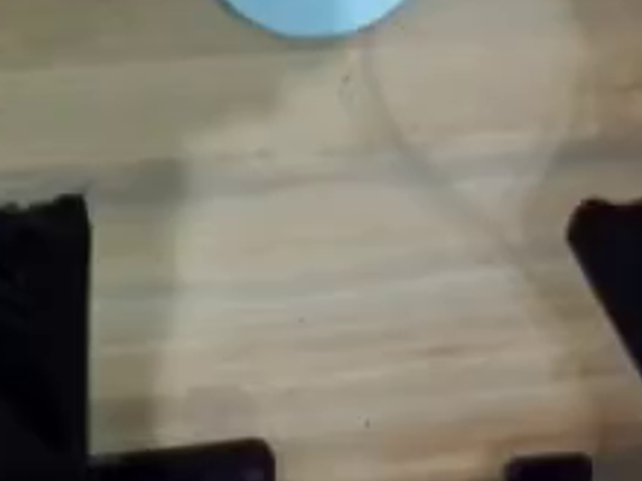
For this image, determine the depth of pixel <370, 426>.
~570 mm
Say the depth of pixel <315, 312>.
~536 mm
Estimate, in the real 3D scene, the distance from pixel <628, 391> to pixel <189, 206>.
~261 mm
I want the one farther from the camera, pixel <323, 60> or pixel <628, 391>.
Pixel <628, 391>
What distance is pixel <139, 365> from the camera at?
~515 mm
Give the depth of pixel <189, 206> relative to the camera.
~495 mm
